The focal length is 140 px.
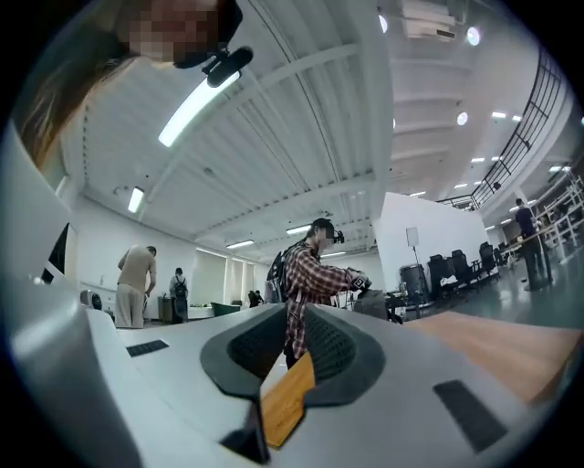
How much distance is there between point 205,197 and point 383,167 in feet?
11.055

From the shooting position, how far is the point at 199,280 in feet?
12.964

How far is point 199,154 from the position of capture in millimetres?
1658

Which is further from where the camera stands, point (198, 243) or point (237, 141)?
point (198, 243)

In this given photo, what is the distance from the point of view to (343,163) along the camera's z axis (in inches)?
81.75

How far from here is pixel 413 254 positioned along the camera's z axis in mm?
2659

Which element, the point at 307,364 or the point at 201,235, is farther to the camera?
the point at 201,235

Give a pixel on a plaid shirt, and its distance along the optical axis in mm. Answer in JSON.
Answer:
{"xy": [309, 274], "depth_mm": 698}

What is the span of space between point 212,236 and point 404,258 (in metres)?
5.389

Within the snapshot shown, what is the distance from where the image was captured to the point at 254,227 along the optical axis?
3.797 metres

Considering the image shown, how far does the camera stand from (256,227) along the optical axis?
380.9cm

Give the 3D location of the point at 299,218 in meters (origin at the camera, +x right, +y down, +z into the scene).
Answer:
(0.084, -0.450, 3.596)

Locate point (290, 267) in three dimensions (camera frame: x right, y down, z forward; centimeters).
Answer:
(-3.6, 19.0, 82.1)

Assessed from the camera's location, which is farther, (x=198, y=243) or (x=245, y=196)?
(x=198, y=243)

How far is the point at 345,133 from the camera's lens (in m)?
1.607

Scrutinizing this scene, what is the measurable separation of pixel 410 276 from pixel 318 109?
3601mm

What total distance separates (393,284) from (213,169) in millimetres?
4310

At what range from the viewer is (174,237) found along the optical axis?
139.98 inches
